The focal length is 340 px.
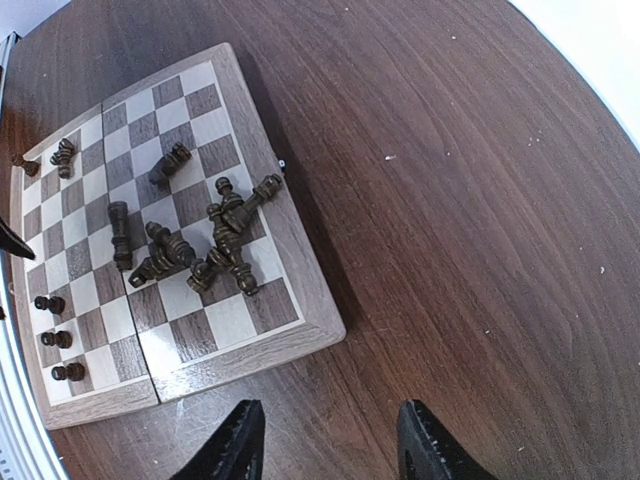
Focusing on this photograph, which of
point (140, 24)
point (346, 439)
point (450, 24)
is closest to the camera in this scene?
point (346, 439)

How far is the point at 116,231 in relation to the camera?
224mm

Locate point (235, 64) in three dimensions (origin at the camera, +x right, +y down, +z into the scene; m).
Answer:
(-0.082, -0.158, 0.276)

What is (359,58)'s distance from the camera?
0.300m

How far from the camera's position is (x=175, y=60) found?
0.313 metres

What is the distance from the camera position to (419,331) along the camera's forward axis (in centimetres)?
23.4

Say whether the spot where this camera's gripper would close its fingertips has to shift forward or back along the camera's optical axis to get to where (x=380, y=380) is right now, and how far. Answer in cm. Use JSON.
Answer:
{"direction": "forward", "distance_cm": 13.4}

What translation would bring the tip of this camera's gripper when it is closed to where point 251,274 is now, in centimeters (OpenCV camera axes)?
(-5.0, -3.0, 12.5)

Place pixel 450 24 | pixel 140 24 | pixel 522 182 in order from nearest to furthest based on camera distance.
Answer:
pixel 522 182 → pixel 450 24 → pixel 140 24

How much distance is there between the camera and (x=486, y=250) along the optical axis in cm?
24.8

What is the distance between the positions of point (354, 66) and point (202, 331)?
0.267 meters

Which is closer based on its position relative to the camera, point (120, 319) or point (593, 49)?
point (120, 319)

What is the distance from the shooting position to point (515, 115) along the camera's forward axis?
280 mm

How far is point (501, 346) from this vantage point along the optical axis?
228 millimetres

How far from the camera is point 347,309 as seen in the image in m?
0.241

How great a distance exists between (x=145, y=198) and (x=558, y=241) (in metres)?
0.346

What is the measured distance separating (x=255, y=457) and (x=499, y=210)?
0.828 ft

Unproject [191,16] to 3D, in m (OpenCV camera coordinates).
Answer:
(-0.164, -0.271, 0.333)

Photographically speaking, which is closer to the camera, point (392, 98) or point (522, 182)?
point (522, 182)

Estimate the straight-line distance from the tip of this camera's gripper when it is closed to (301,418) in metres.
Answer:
0.151

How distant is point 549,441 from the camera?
20.3cm

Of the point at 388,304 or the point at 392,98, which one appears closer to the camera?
the point at 388,304

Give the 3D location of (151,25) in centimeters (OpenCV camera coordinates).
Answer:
(-22.2, -27.0, 33.6)

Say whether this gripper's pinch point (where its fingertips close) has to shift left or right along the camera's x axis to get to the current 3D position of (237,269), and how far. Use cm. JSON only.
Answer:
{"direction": "left", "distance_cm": 5.9}

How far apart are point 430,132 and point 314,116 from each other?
102 mm

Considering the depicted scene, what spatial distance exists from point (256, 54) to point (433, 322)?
0.981 feet

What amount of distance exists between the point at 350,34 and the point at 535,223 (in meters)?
0.258
